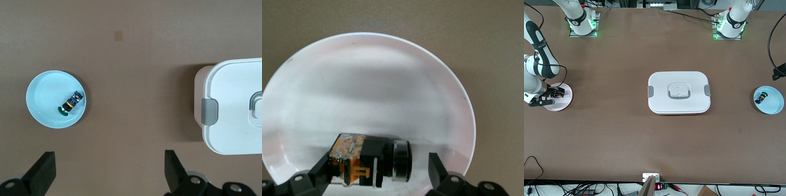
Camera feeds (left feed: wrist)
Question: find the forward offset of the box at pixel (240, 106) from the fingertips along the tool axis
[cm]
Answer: 27.5 cm.

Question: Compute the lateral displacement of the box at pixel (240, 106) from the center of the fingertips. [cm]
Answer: 29.1 cm right.

